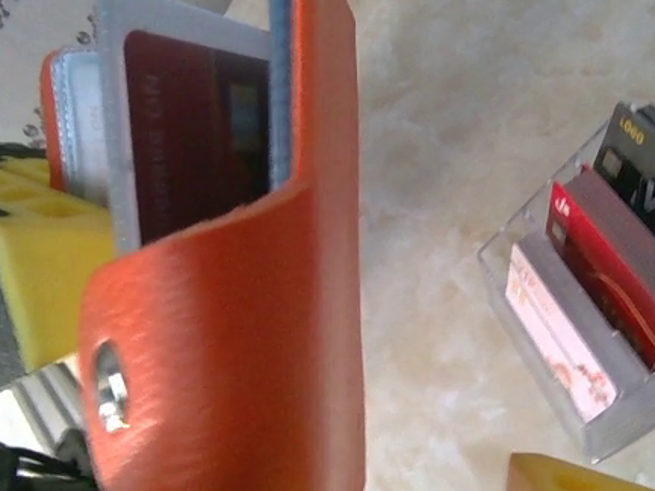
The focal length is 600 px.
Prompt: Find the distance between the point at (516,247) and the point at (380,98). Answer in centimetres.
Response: 22.8

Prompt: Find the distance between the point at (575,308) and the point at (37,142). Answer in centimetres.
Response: 64.3

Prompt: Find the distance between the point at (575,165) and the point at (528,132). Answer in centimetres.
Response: 9.9

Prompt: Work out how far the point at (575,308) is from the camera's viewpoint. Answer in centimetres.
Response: 24.4

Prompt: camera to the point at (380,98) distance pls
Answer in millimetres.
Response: 466

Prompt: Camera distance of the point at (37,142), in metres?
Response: 0.701

